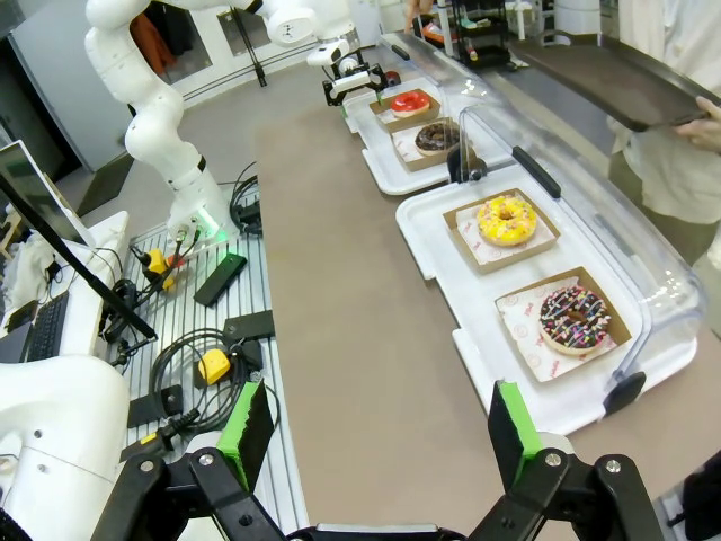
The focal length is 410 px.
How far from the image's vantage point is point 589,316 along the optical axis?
0.456 meters

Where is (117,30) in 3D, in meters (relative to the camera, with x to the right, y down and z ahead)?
(-0.519, -0.530, 0.641)

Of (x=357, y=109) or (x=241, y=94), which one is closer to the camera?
(x=357, y=109)

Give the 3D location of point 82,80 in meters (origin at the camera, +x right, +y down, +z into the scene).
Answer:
(-2.652, -1.898, 2.905)

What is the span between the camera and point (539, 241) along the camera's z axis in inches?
23.09

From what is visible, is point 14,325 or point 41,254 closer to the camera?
point 14,325

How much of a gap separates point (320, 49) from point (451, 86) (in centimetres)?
31.9

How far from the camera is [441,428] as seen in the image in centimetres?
46.5

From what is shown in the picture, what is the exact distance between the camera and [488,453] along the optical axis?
43.0cm

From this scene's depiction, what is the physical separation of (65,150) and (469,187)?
4.996m

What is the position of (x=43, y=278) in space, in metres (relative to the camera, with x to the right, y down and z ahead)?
(-1.018, -0.004, 1.027)

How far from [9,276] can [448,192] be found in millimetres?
1460

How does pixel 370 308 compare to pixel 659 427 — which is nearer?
pixel 659 427

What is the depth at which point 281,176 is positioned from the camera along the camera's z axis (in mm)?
899

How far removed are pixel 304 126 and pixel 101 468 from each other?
0.941 metres

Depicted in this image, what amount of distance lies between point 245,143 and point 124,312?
241.3 centimetres

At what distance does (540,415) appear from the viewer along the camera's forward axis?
428mm

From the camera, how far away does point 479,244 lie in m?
0.618

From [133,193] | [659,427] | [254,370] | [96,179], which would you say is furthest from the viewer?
[96,179]

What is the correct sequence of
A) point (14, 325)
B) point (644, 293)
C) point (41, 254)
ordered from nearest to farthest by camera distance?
point (644, 293), point (14, 325), point (41, 254)

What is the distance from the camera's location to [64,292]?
986mm

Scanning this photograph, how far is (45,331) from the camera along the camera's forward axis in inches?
34.77
